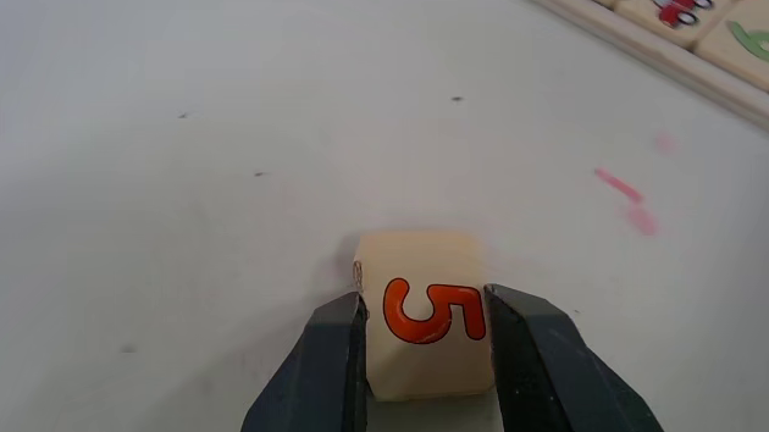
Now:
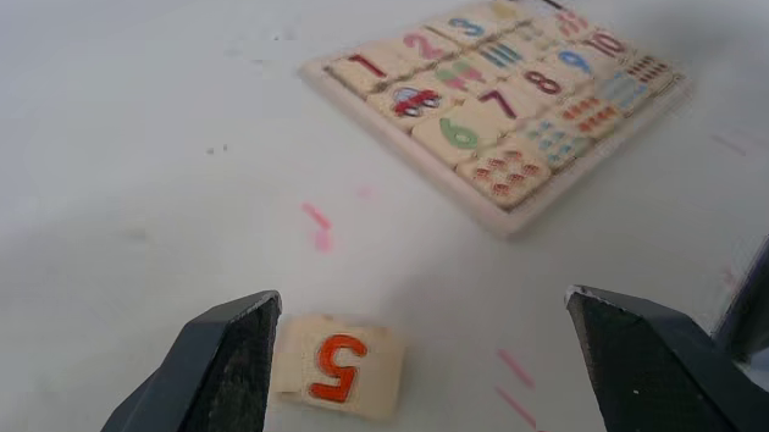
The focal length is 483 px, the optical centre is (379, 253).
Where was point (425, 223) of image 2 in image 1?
[761, 179]
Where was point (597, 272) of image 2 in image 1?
out of view
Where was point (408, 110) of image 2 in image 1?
[681, 16]
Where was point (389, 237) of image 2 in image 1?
[725, 205]
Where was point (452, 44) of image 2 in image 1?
out of view
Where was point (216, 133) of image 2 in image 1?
[440, 79]
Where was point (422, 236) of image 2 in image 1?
[767, 197]
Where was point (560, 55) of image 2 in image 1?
out of view
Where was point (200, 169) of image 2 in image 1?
[441, 133]
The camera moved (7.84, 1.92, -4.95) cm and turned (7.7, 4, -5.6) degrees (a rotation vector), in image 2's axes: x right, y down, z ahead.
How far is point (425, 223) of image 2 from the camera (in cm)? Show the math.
Same point in image 1: (761, 179)
Lens distortion: small
With the camera's turn undone = (761, 179) rotated by (-7.7, -4, 5.6) degrees = (709, 280)
Shift in x = 709 - 425 = 284 px
Pixels from centre = 709 - 379 = 330 px
Depth = (focal length * move right - pixels from centre * move ahead) / shift = (483 * 7.84 - 330 * (-4.95)) / 284 = (3786.72 - (-1633.5)) / 284 = 5420.22 / 284 = 19.1 cm
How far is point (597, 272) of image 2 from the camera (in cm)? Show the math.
Same point in image 1: out of view, so can't triangulate
Depth by eye ≈ 18.8 cm
